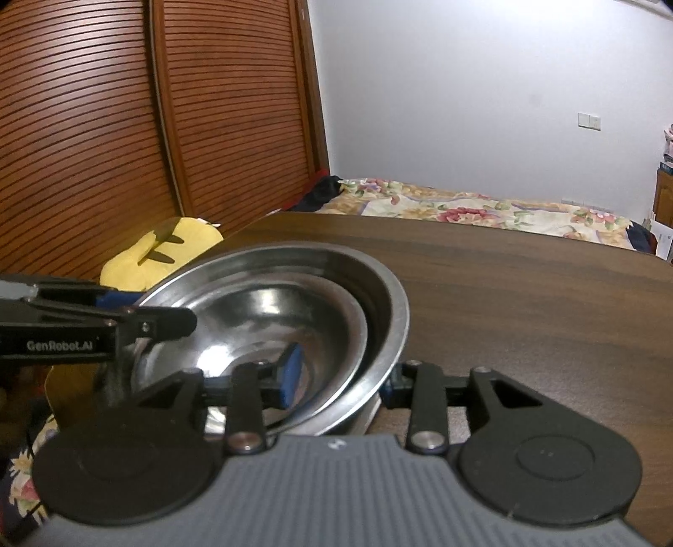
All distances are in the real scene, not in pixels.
How far does pixel column 86, row 186 sit from pixel column 600, row 322?
From pixel column 600, row 322 to pixel column 86, row 186 it is 996 millimeters.
I need to know which of pixel column 86, row 186 and pixel column 600, row 322 is farther from the camera.
Looking at pixel column 86, row 186 and pixel column 600, row 322, the one further back is pixel column 86, row 186.
Please tell me the depth of pixel column 324, row 327 as seen from the camera.
The camera is separated from pixel column 324, row 327 by 176 millimeters.
Tell me the distance between the camera and pixel column 245, row 256.
Relative to the camera, pixel column 245, row 256 sits at a depth of 215 millimeters.
Would you say pixel column 99, row 172 lies more than 410 millimeters from where the camera is? Write 1 for yes and 0 for no.
1
